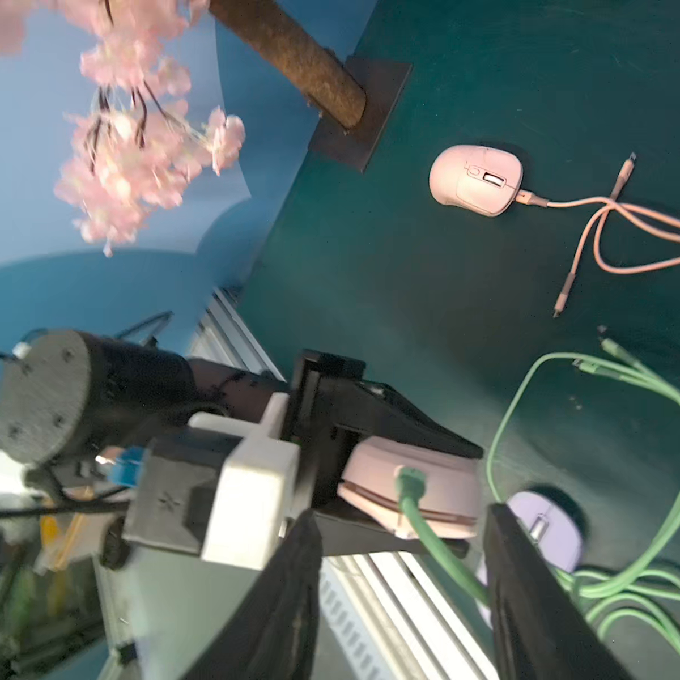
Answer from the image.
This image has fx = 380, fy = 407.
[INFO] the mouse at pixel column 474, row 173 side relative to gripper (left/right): Right.
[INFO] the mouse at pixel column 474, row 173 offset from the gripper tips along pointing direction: 33 cm.
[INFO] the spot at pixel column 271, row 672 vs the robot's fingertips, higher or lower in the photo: Lower.
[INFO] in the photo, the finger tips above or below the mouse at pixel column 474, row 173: Below.
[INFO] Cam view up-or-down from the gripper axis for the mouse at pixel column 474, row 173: Up.
